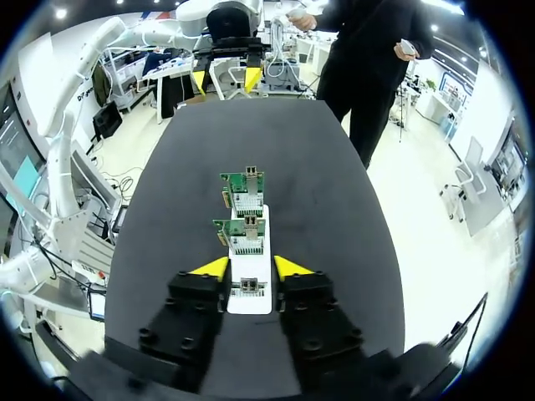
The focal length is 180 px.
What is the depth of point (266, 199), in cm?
39.9
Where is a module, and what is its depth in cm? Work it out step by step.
Location: (244, 190)
Opposite edges: (222, 193), (263, 191)
Apparent span = √((263 - 222)² + (193 - 191)²) = 41 px
Actual span ≈ 6.6 cm
Depth = focal length × actual span / apparent span = 180 × 6.6 / 41 = 29.0 cm
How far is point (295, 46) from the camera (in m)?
3.745
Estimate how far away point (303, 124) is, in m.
0.563
